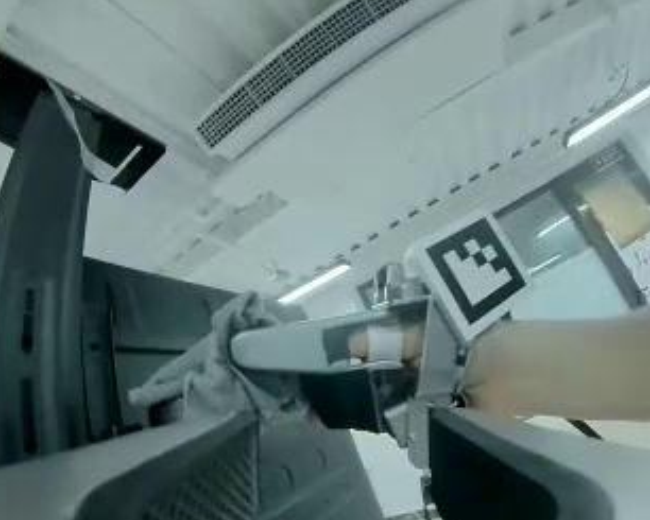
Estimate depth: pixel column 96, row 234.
Roughly 190.9 cm.
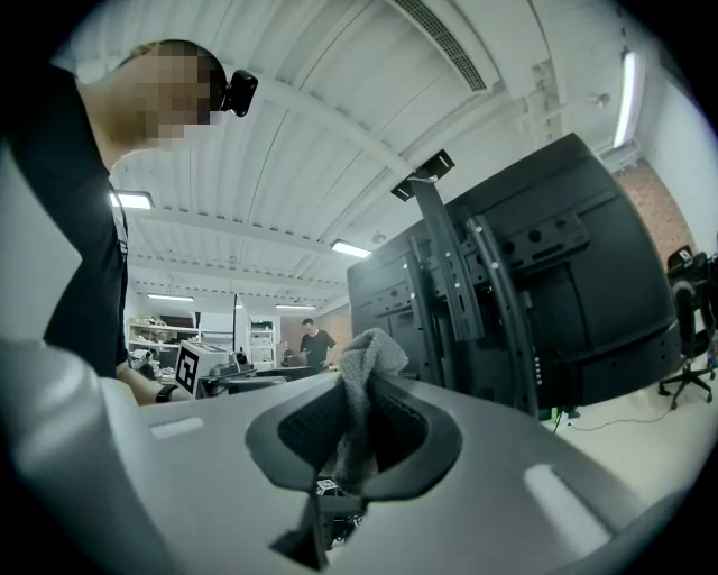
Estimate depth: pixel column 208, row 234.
Roughly 195.0 cm.
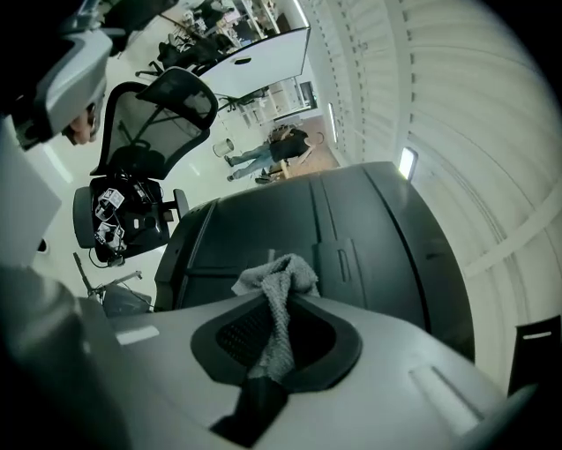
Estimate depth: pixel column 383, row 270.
Roughly 16.3 cm.
